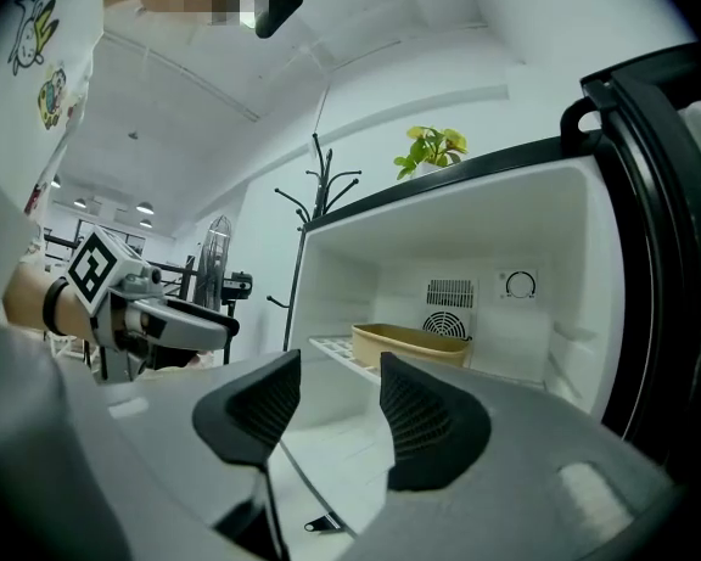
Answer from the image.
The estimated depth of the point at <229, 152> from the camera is 216.1 cm.
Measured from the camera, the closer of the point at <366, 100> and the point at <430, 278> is the point at <430, 278>.
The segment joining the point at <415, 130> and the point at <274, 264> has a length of 111.2 cm.
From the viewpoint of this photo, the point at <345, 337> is 38.4 cm away.
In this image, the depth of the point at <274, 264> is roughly 114.9 cm.
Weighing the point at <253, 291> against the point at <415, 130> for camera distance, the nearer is the point at <415, 130>.
